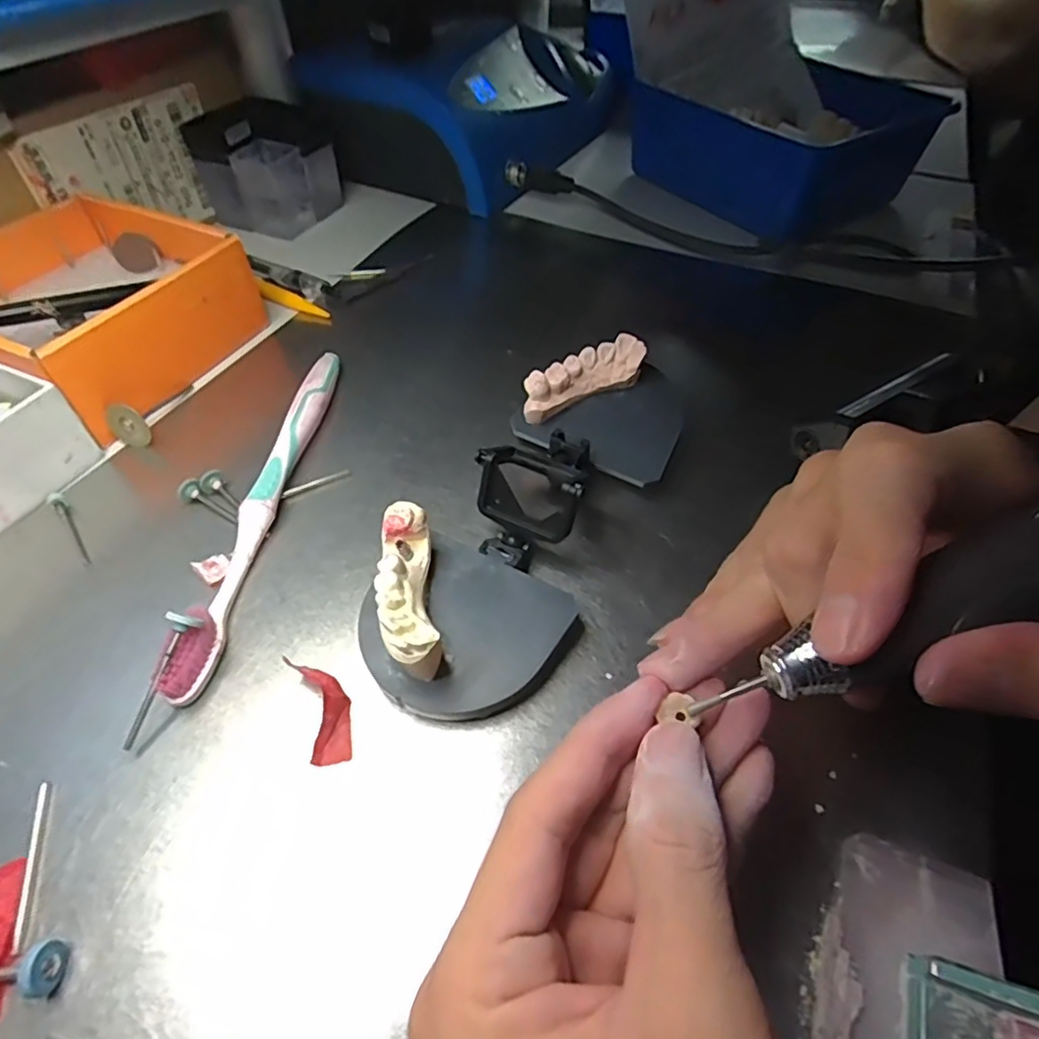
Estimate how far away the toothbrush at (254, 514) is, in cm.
24.6
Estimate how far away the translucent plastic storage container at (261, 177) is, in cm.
41.2
